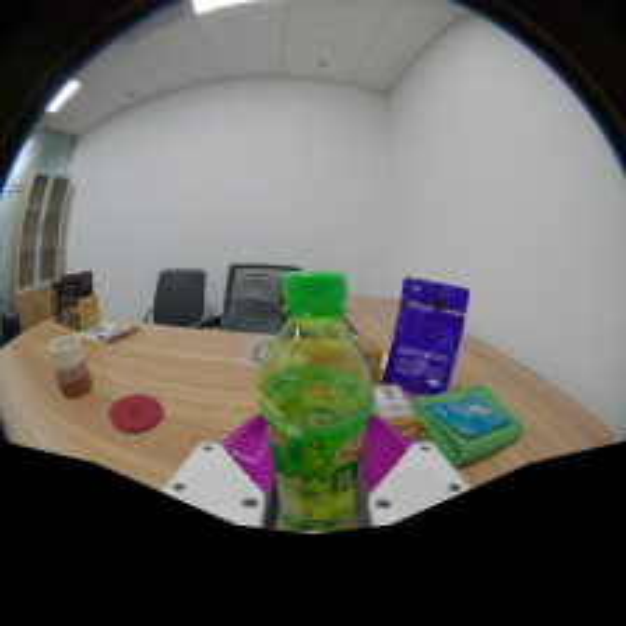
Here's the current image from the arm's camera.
the wooden table seen at (183, 378) camera distance: 35.8 cm.
the wooden table seen at (183, 378) → the teal box seen at (468, 423) length: 43.4 cm.
estimated depth of the teal box seen at (468, 423): 23.8 cm.
point (473, 199) depth value: 72.8 cm.
closest between point (370, 462) and the dark red coaster seen at (135, 415): Point (370, 462).
farthest of the purple box seen at (428, 331) and the green plastic bottle seen at (317, 392): The purple box.
estimated depth of point (317, 261): 164.6 cm.
depth separation point (171, 406) to point (462, 152): 45.1 cm.
